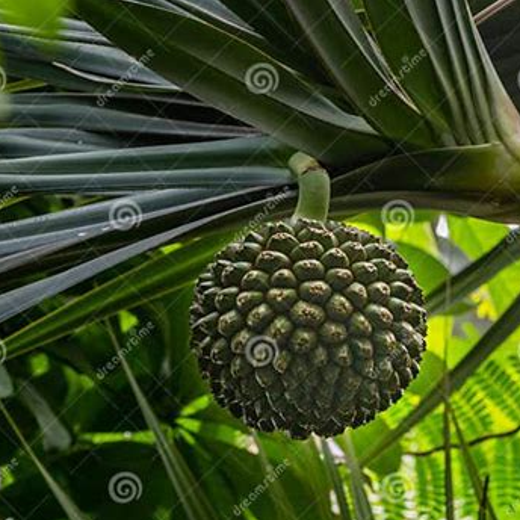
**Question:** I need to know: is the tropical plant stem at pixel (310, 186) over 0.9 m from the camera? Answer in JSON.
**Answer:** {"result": true}

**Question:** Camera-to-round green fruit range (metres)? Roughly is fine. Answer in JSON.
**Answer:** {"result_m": 1.5}

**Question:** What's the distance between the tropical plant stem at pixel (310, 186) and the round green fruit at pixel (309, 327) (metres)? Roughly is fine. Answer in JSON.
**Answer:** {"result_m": 0.1}

